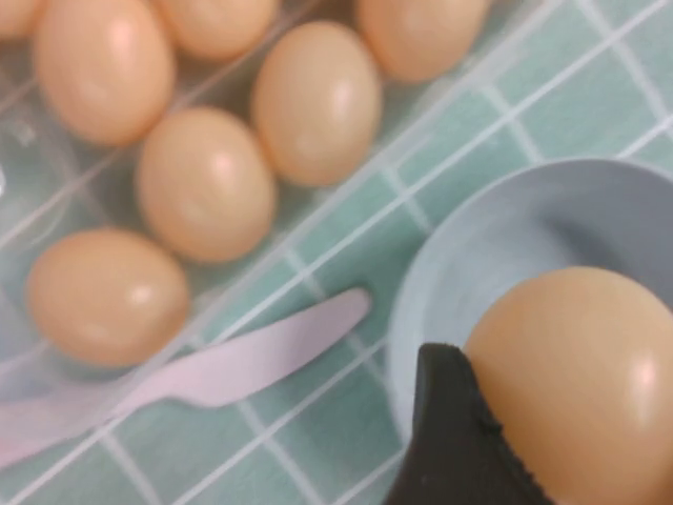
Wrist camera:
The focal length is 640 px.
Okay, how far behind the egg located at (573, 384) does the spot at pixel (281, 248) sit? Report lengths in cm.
14.6
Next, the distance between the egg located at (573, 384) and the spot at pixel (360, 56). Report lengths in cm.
13.7
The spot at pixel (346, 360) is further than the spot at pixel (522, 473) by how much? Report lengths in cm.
18.6
